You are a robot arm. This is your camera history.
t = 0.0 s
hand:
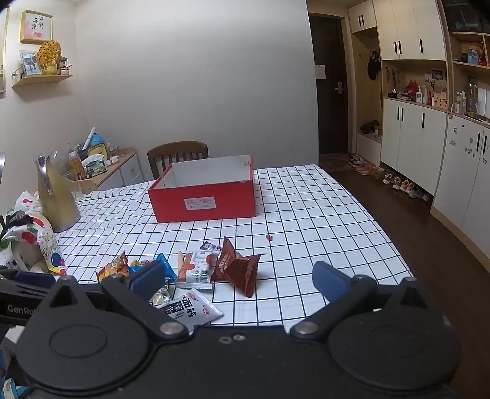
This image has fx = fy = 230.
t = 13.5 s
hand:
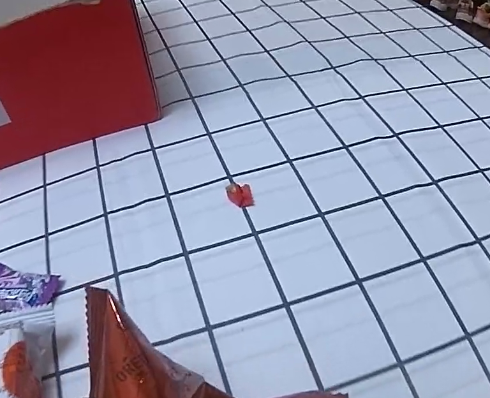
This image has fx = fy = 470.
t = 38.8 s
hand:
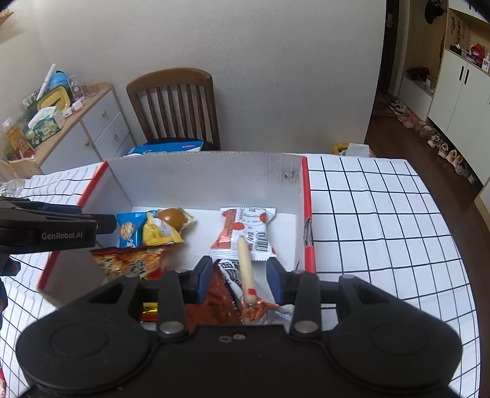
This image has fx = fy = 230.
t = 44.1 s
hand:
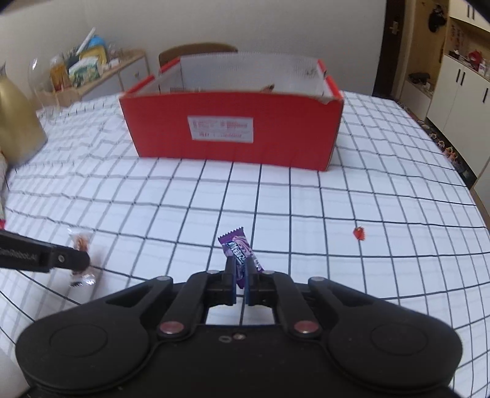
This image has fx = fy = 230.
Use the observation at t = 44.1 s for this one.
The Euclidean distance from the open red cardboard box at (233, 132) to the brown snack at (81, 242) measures 20.7 centimetres.
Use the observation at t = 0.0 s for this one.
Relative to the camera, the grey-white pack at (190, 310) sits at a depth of 31.6 centimetres.
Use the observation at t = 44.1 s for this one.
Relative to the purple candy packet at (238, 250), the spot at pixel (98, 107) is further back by 34.8 centimetres.
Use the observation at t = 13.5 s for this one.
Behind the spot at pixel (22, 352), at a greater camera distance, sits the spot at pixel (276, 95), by 15.9 centimetres.
